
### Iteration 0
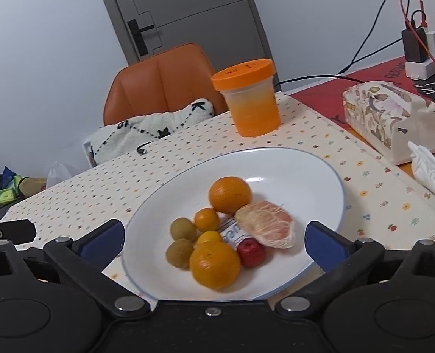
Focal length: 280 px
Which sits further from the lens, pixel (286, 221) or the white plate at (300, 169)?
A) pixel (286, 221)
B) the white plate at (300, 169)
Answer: B)
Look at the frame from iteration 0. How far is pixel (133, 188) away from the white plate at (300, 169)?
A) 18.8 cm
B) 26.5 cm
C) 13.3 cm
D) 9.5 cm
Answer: B)
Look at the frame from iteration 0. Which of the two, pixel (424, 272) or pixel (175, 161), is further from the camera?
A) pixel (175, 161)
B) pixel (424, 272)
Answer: A)

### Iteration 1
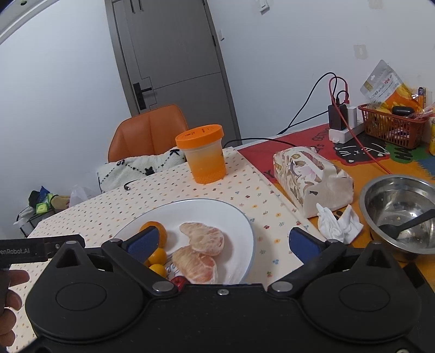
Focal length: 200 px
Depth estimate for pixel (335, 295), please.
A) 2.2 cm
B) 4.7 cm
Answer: B)
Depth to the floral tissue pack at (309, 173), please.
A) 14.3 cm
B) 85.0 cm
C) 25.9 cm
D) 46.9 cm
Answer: C)

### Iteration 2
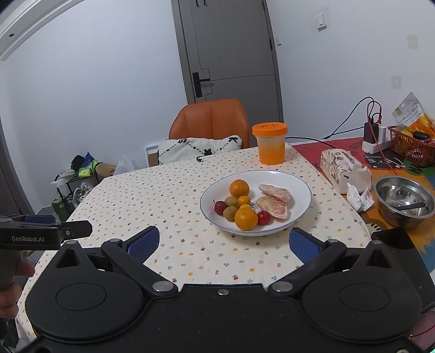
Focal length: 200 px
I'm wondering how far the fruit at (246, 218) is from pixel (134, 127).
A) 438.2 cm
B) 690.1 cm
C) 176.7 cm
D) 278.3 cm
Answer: C)
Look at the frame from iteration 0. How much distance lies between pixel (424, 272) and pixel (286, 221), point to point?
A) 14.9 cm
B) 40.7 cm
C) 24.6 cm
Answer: A)
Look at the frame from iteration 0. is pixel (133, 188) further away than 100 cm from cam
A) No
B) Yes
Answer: A)
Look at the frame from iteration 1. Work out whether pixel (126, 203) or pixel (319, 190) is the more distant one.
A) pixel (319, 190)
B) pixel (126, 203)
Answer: B)
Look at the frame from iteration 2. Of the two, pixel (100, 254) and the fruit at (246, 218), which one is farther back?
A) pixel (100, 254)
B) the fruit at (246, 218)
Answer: B)
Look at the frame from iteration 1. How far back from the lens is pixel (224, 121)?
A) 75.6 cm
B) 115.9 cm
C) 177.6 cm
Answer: C)
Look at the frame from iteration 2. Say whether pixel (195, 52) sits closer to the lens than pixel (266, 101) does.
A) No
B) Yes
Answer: B)
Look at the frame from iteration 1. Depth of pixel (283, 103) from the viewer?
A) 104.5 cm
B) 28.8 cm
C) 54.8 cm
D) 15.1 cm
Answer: A)
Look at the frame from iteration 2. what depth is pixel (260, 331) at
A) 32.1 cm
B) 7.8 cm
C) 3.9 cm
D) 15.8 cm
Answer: C)
